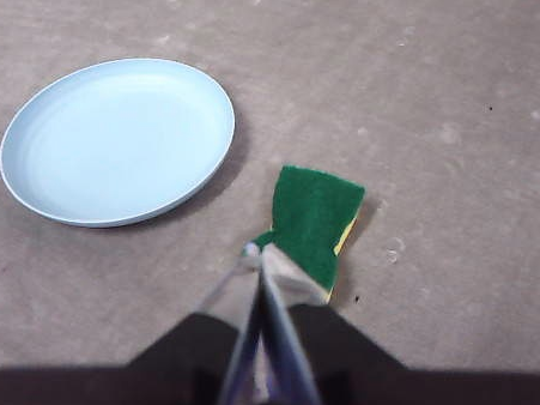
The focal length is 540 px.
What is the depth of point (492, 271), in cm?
38.9
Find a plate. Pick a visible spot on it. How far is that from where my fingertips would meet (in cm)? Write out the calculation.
Where the fingertips would meet: pixel (261, 263), depth ≈ 13.4 cm
Plate: pixel (117, 141), depth ≈ 48.8 cm
Forward = object depth - fingertip depth = 48.8 - 13.4 = 35.4 cm
Right of the fingertips ≈ -13.0 cm
Down from the fingertips ≈ -4.1 cm
Straight-line distance = √(forward² + right² + down²) = √(35.4² + (-13.0)² + (-4.1)²) = 37.9 cm
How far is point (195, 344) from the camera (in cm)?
8.6
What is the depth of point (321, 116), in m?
0.506
